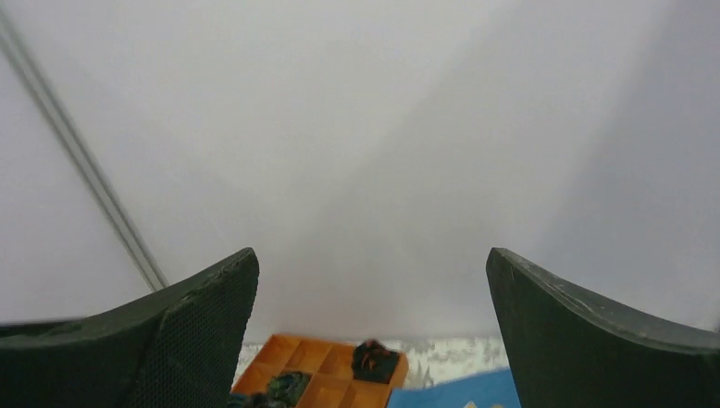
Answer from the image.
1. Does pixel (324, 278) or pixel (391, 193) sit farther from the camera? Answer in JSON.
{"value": "pixel (324, 278)"}
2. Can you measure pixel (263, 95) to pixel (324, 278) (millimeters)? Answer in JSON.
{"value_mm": 404}
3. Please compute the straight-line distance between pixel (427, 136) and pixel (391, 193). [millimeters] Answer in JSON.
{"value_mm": 129}
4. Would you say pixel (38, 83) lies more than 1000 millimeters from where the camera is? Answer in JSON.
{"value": false}
